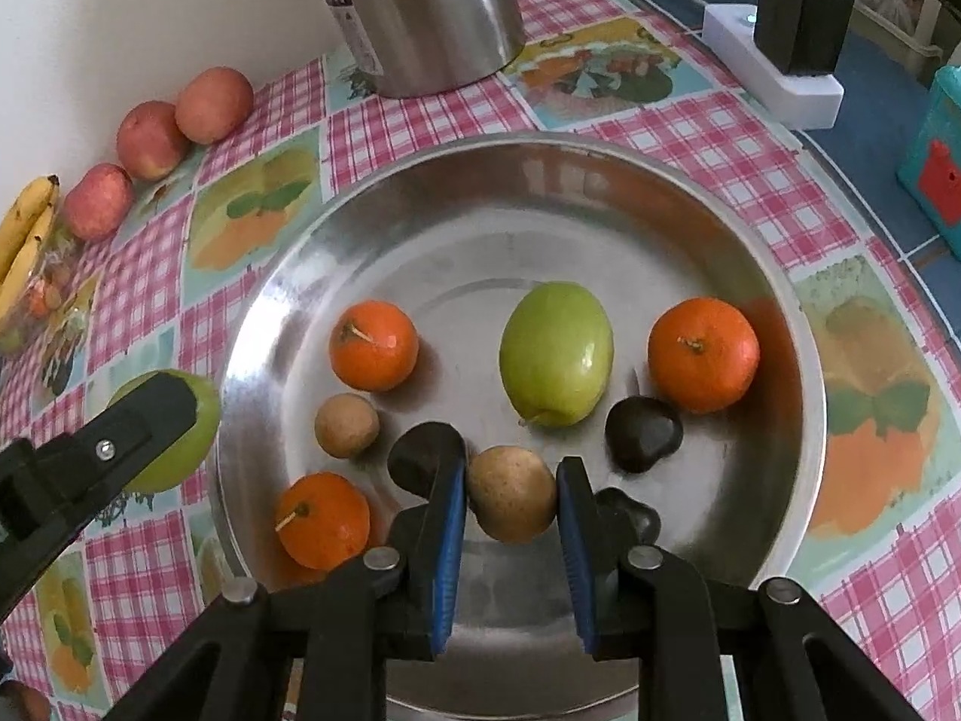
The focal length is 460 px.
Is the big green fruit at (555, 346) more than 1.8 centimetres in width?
yes
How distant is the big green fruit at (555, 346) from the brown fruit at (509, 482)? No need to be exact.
approx. 5 centimetres
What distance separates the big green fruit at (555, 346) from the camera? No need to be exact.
approx. 15 centimetres
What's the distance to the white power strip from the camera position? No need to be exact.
approx. 19 centimetres
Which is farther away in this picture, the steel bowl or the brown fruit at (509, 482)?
the steel bowl
